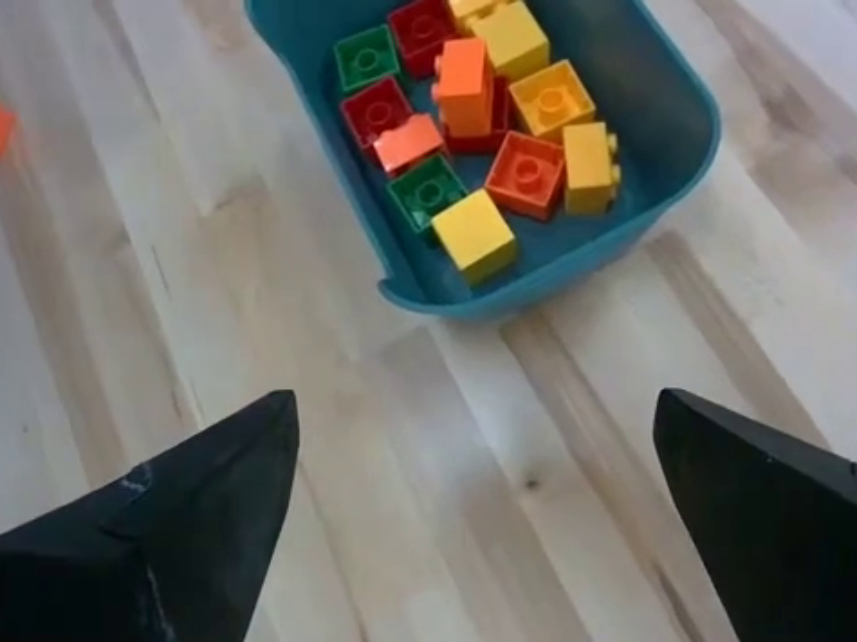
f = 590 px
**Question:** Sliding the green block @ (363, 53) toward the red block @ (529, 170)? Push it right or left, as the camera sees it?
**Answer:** right

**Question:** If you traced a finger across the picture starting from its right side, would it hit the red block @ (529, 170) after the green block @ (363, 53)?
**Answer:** no

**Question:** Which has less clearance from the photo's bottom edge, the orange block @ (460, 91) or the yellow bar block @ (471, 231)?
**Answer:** the yellow bar block

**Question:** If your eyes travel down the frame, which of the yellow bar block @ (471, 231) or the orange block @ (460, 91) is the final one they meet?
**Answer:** the yellow bar block

